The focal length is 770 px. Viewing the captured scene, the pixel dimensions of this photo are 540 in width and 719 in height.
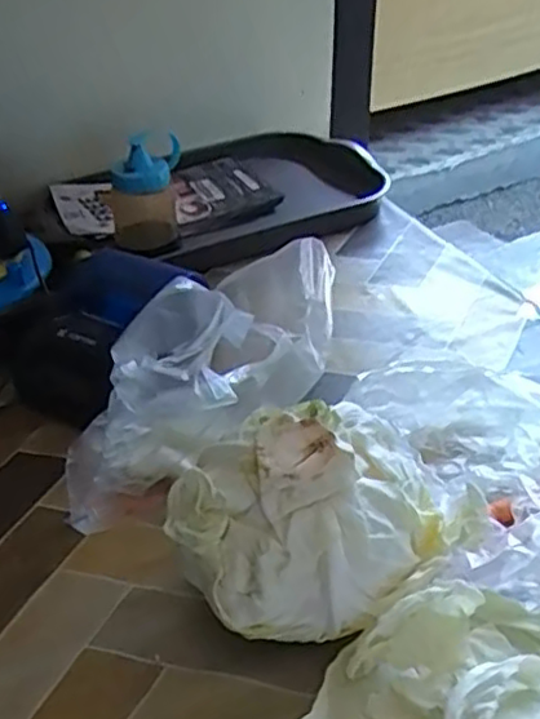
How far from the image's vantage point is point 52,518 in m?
0.541

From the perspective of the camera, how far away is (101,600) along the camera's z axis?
48.4 cm

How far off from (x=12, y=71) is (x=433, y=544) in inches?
27.12

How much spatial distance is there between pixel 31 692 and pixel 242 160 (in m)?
0.814

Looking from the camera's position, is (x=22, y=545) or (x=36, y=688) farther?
(x=22, y=545)

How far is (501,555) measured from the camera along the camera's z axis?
1.496 feet

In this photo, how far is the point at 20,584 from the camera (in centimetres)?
49.0

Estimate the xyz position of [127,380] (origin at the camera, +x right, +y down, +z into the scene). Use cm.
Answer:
(-8.6, 1.3, 46.2)

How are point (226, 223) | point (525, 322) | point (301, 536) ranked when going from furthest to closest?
point (226, 223)
point (525, 322)
point (301, 536)

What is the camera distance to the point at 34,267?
71.8 cm

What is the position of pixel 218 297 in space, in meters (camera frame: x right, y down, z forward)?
(-0.031, -0.036, 0.469)

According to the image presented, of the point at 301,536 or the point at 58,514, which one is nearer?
the point at 301,536

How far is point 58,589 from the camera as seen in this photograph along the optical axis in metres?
0.490

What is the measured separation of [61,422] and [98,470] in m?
0.144

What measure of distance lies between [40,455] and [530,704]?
390 millimetres

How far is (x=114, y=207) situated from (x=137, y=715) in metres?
0.616

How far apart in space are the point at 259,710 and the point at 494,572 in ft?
0.537

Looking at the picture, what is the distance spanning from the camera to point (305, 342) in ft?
1.744

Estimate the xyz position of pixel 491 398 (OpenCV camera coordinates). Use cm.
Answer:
(17.5, 3.3, 62.2)

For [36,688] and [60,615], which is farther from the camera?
[60,615]

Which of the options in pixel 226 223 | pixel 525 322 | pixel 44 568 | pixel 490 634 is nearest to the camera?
pixel 490 634

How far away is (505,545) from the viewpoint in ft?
1.496

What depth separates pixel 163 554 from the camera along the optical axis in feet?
1.685
